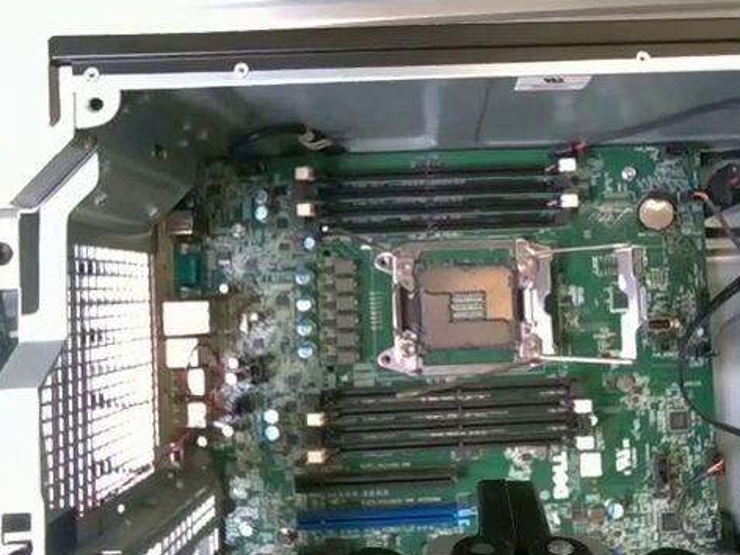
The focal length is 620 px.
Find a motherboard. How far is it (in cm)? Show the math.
Location: (438, 323)
Edge pixels: (186, 384), (676, 352)
Size in the image = √((676 − 186)² + (384 − 352)²) = 491 px
Real size ≈ 27.8 cm
Depth = focal length × real size / size in the image = 620 × 27.8 / 491 = 35.1 cm
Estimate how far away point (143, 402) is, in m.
0.304
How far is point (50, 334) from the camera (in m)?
0.217
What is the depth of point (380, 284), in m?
0.357
